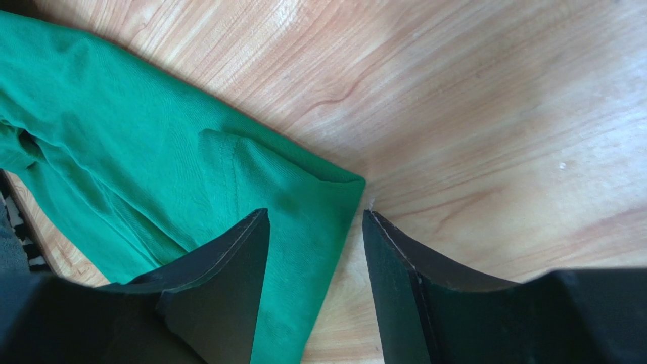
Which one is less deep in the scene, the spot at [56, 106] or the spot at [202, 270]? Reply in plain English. Pretty sure it's the spot at [202, 270].
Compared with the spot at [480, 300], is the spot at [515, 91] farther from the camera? Yep.
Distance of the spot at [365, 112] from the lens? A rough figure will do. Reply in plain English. That's 138 millimetres.
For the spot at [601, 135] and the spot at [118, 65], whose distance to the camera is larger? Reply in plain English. The spot at [118, 65], I'd say.
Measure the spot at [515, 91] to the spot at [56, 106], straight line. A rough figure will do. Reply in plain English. 302 millimetres or so.
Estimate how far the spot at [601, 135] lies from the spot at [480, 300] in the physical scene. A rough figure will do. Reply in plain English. About 91 millimetres apart.
